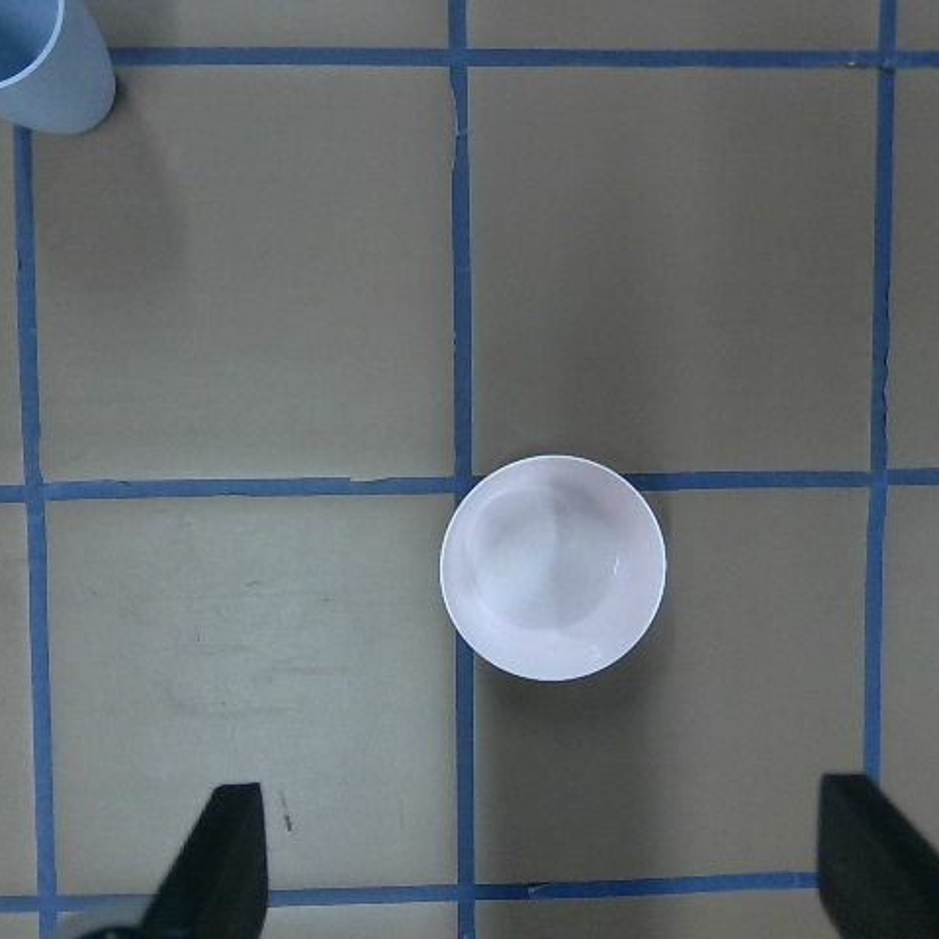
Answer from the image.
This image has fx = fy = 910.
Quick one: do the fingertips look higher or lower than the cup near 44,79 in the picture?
The fingertips are lower in the picture.
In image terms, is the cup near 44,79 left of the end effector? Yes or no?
yes
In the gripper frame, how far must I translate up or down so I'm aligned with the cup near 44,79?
For the arm to point straight at the cup near 44,79, its up/down shift in the end effector's frame is 207 millimeters up.
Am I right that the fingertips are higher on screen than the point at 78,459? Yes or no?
No.
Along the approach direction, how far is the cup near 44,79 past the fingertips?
Only counting the approach direction, the cup near 44,79 is forward of the fingertip plane by 274 millimeters.
